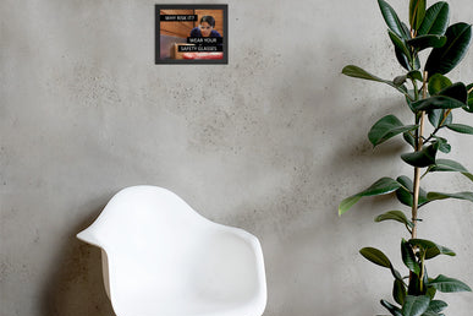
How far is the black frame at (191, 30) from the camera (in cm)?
274.6
